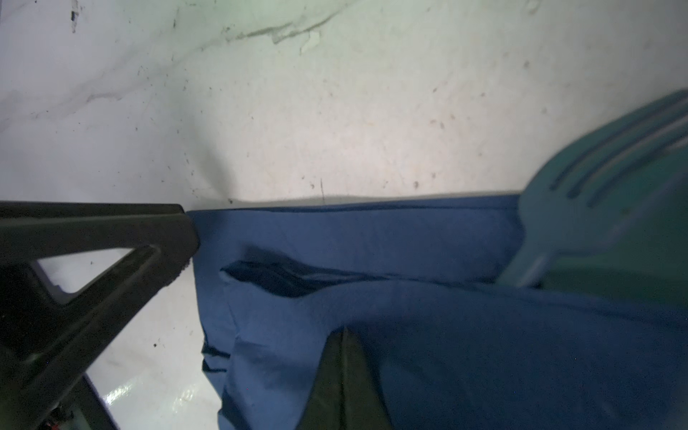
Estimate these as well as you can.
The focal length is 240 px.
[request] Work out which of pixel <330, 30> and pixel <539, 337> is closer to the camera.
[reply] pixel <539, 337>
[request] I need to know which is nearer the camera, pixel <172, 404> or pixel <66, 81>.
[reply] pixel <172, 404>
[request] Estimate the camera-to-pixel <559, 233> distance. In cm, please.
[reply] 6.5 cm
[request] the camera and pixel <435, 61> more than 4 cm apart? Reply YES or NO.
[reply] YES
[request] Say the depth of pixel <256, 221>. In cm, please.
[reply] 11.4 cm
